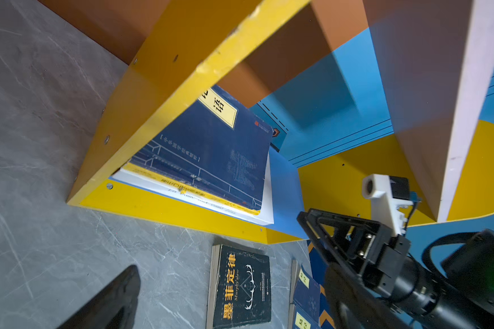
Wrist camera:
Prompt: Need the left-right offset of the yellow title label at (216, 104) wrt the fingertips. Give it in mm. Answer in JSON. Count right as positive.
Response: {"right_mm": -19}

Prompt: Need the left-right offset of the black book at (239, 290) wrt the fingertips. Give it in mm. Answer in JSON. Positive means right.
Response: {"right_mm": 17}

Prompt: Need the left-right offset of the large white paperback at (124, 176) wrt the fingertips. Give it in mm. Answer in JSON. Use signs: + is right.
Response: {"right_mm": -106}

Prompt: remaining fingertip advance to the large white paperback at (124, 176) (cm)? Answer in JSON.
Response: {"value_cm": 10.6}

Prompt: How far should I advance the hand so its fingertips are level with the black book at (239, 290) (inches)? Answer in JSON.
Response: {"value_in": 8.4}

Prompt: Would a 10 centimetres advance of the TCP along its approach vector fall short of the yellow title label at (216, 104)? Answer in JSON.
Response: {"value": true}

